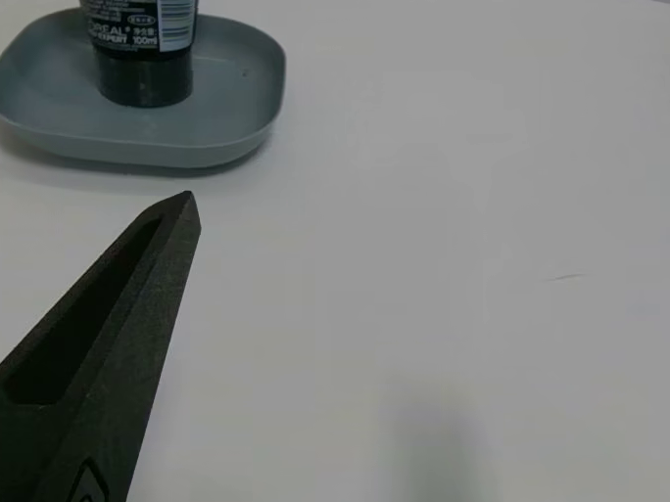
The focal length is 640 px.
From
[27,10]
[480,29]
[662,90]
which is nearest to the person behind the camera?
[27,10]

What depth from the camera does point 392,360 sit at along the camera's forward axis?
234 millimetres

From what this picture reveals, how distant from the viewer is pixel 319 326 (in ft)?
0.794

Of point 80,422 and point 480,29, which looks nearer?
point 80,422

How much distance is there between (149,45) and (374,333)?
0.177m

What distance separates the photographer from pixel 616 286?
27.7 cm

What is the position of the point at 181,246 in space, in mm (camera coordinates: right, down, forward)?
(-26, -1, 113)

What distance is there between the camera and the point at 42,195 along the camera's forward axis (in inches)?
10.97

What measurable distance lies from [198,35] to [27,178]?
0.447 feet

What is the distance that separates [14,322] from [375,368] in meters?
0.127

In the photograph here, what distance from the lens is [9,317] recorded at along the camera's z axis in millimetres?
231

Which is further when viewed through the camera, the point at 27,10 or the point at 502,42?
the point at 502,42

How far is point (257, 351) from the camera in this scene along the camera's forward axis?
231mm

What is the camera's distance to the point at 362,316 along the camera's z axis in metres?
0.248

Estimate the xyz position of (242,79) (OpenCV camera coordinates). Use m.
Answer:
(-0.051, -0.096, 0.360)

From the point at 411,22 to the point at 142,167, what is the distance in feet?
0.831

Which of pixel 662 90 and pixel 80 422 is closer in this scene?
pixel 80 422

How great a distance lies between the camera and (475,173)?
0.328 meters

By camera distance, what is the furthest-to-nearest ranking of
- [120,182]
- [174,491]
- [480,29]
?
1. [480,29]
2. [120,182]
3. [174,491]

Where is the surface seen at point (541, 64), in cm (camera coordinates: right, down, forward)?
(14.7, -13.3, 43.9)

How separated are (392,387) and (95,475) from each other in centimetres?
15.6

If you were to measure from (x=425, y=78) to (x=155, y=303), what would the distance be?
1.091 ft

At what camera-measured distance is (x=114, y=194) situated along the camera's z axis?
284mm
